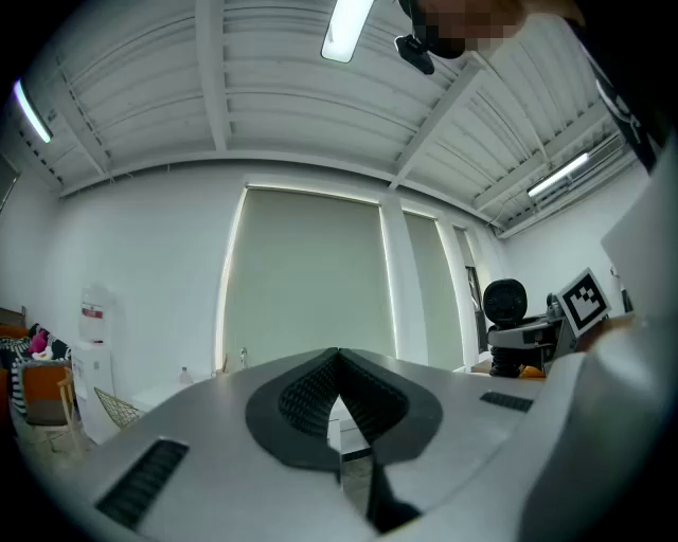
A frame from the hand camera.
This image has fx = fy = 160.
please estimate depth for the point at (333, 287)
A: 0.95 m B: 1.47 m
-> B
Find the distance between the point at (274, 302) and the camera.
A: 0.61 m B: 1.27 m
-> B
Camera distance of the point at (246, 165)?
A: 0.69 m B: 1.38 m
-> B
